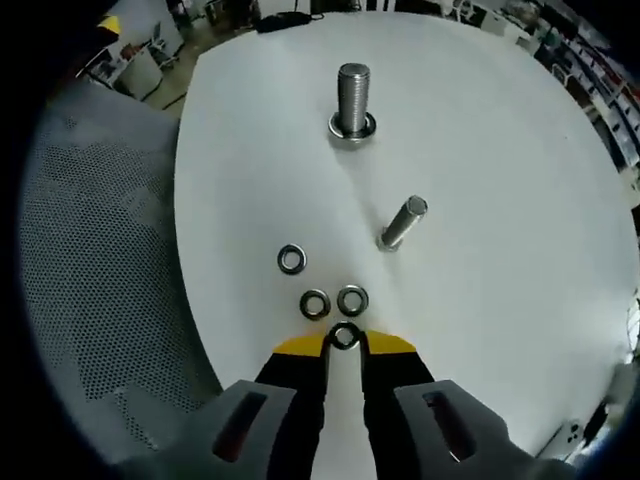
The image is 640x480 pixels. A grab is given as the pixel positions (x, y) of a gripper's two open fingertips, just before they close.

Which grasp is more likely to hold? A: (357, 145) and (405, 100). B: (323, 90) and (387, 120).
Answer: B

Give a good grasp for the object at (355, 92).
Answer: [[325, 127], [376, 86]]

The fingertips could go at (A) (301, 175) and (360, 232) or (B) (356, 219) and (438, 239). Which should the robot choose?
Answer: B

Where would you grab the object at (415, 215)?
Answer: [[399, 202], [403, 257]]

